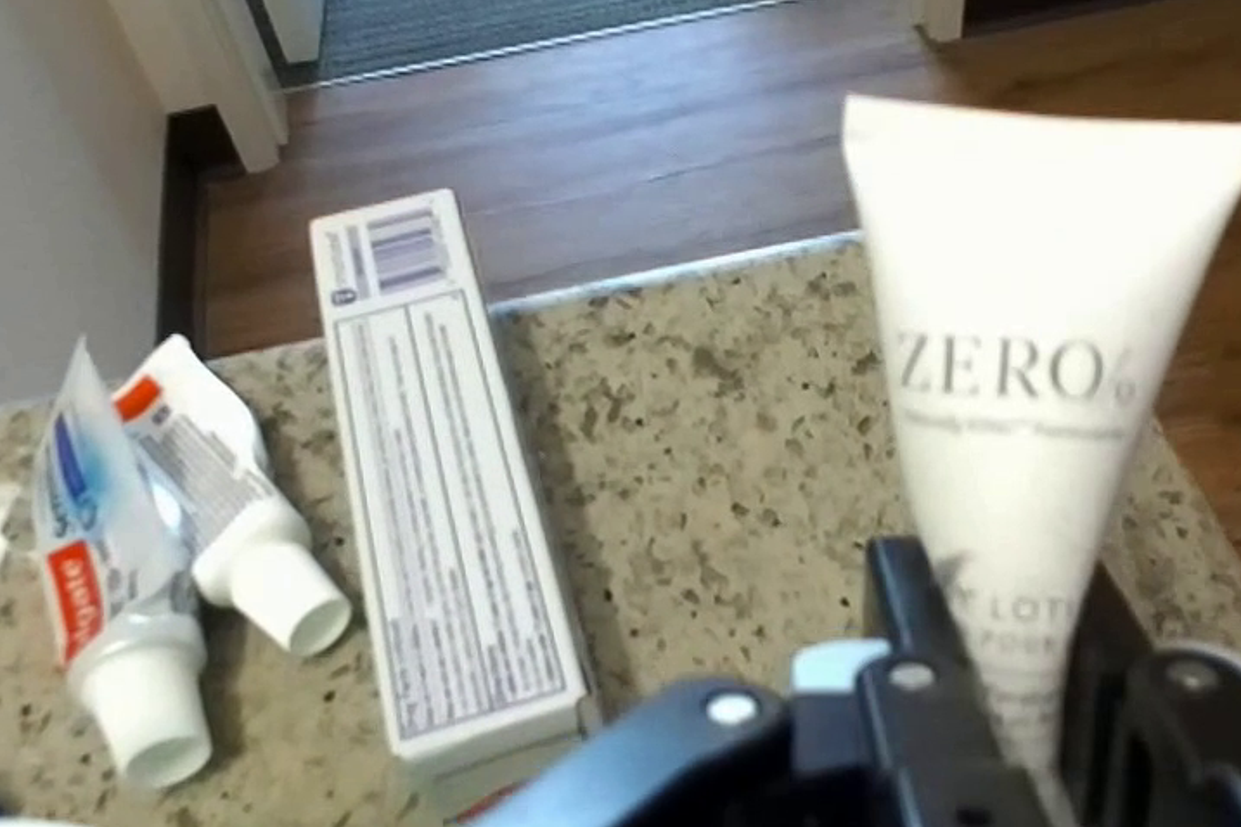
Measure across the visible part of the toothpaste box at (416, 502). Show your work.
Physical size ≈ 3.4 cm
Opposite edges: (354, 519), (531, 472)
Size in pixels = √((531 − 354)² + (519 − 472)²) = 183 px
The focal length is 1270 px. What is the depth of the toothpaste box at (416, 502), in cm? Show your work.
Depth = focal length × physical size ÷ size in pixels = 1270 × 3.4 ÷ 183 = 23.6 cm
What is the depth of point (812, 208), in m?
1.511
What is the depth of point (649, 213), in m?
1.520
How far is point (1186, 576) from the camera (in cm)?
25.9
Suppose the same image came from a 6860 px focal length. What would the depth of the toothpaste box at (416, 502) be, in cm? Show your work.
Depth = focal length × physical size ÷ size in pixels = 6860 × 3.4 ÷ 183 = 127.5 cm
